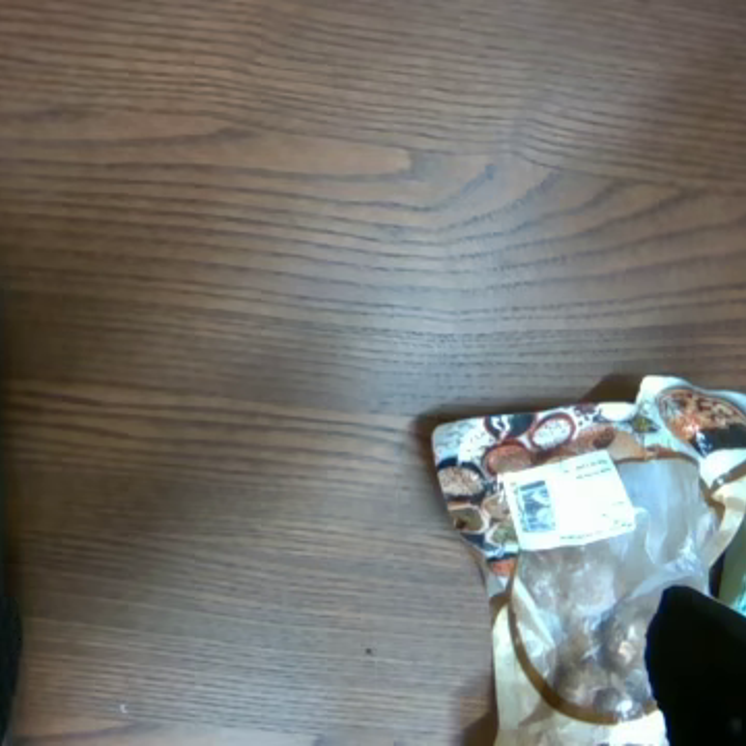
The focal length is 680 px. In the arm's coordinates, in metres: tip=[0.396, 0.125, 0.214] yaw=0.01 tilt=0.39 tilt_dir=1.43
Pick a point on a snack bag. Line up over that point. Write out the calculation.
Snack bag: pixel (597, 490)
Going straight down, the gripper lands at: (298, 415)
Offset right in the picture ~ 0.127 m
Offset up in the picture ~ -0.026 m
Picture right, in the arm's axes = (cos(yaw), sin(yaw)) = (cos(0.01), sin(0.01)) = (1.000, 0.010)
Picture up, in the arm's axes = (-sin(yaw), cos(yaw)) = (-0.010, 1.000)
Move = offset right * picture right + offset up * picture up = 0.127 * (1.000, 0.010) + (-0.026) * (-0.010, 1.000) = (0.127, -0.025) m
Goal = tip + move = (0.396, 0.125) + (0.127, -0.025) = (0.523, 0.100) m
Length of the move = sqrt(0.127**2 + (-0.025)**2) = 0.129 m
Lined up already (within 0.02 m)? 0.129 >= 0.02, so no
